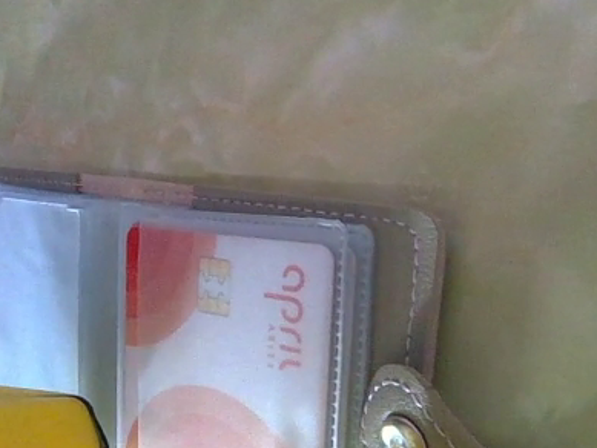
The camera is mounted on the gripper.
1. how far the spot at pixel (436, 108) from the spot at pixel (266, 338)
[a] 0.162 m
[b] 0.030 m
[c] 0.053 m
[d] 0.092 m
c
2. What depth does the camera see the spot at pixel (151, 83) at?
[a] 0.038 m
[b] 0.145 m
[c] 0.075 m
b
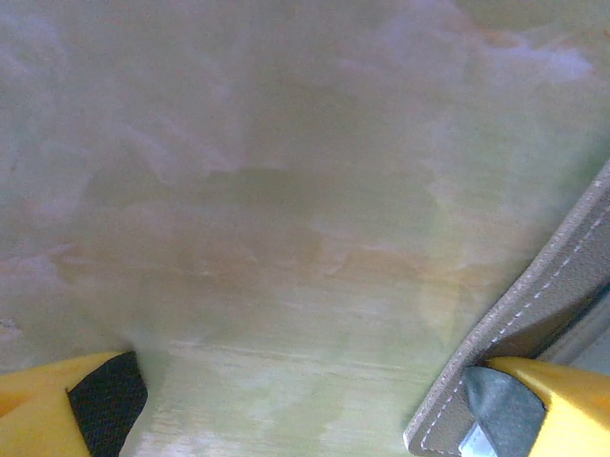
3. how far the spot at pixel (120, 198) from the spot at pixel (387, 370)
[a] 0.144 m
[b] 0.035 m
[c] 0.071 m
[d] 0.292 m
c
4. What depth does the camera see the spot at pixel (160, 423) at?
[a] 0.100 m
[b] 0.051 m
a
